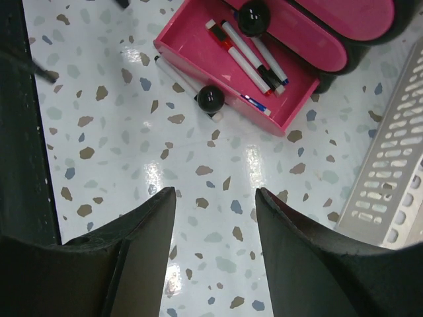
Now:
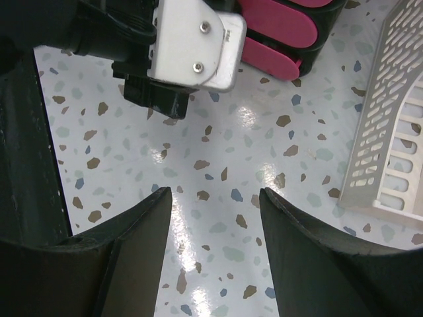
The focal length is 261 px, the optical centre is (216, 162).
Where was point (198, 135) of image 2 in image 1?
[204, 138]
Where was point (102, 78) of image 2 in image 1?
[104, 58]
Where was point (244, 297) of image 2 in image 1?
[231, 307]
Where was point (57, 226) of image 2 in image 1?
[42, 216]
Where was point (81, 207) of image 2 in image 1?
[70, 199]
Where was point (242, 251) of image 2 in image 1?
[234, 263]
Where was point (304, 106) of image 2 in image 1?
[318, 124]
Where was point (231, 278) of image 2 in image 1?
[221, 288]
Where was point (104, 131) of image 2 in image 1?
[102, 119]
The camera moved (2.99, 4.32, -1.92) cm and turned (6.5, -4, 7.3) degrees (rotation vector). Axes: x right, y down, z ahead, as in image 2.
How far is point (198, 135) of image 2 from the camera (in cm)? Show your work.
Match in image 1: (204, 138)
Lens distortion: small
Without the rotation = (204, 138) rotated by (-6.5, 4, -7.3) degrees = (221, 168)
Parallax in y = 168 − 135 = 33 px
Pixels from centre = 168 − 162 = 6 px
Depth = (focal length × move down − pixels from centre × move ahead) / parallax = (261 × 4.32 − 6 × (-1.92)) / 33 = (1127.52 − (-11.52)) / 33 = 1139.04 / 33 = 34.5 cm
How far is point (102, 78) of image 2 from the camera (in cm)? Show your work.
Match in image 1: (104, 58)
Lens distortion: small
Without the rotation = (104, 58) rotated by (-6.5, 4, -7.3) degrees = (119, 106)
Parallax in y = 106 − 78 = 28 px
Pixels from centre = 106 − 162 = -56 px
Depth = (focal length × move down − pixels from centre × move ahead) / parallax = (261 × 4.32 − (-56) × (-1.92)) / 28 = (1127.52 − 107.52) / 28 = 1020 / 28 = 36.4 cm
